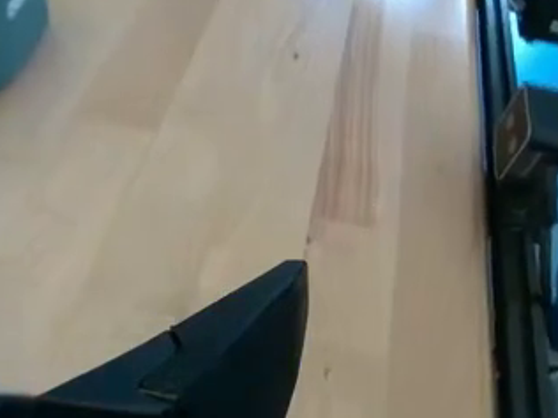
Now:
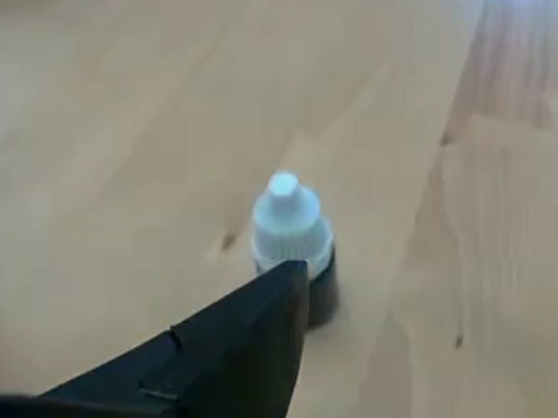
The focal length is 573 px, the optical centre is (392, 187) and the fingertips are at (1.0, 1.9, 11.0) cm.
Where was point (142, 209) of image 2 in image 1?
[111, 309]
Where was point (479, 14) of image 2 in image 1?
[324, 138]
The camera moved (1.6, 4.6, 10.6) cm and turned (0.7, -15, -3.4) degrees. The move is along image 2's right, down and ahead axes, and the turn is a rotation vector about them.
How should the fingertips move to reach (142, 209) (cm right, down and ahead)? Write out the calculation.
Same point in image 1: (111, 309)
Lens distortion: small
Without the rotation = (111, 309) rotated by (-0.7, 15, 3.4) degrees = (273, 294)
Disparity in x = 273 - 142 = 131 px
Pixels from centre = 273 - 392 = -119 px
Depth = (focal length · move right - pixels from centre · move ahead) / disparity = (573 · 1.6 - (-119) · 10.6) / 131 = (916.8 - (-1261.4)) / 131 = 2178.2 / 131 = 16.6 cm
Right of the camera = (x - centre x) · depth / focal length = (142 - 392) · 16.6 / 573 = -7.2 cm
Down from the camera = (y - centre y) · depth / focal length = (209 - 187) · 16.6 / 573 = 0.6 cm
Offset = (right, down, depth) - fingertips = (-7.2, 0.6, 16.6) - (1.0, 1.9, 11.0) = (-8.2, -1.3, 5.6) cm
Would closing now pinch that exact spot? no
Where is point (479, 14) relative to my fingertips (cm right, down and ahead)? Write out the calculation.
Same point in image 1: (324, 138)
Lens distortion: small
Without the rotation = (324, 138) rotated by (-0.7, 15, 3.4) degrees = (478, 145)
Disparity in y = 145 - 14 = 131 px
Pixels from centre = 145 - 187 = -42 px
Depth = (focal length · move down - pixels from centre · move ahead) / disparity = (573 · 4.6 - (-42) · 10.6) / 131 = (2635.8 - (-445.2)) / 131 = 3081 / 131 = 23.5 cm
Right of the camera = (x - centre x) · depth / focal length = (479 - 392) · 23.5 / 573 = 3.6 cm
Down from the camera = (y - centre y) · depth / focal length = (14 - 187) · 23.5 / 573 = -7.1 cm
Offset = (right, down, depth) - fingertips = (3.6, -7.1, 23.5) - (1.0, 1.9, 11.0) = (2.6, -9.0, 12.5) cm
Would closing now pinch that exact spot? no
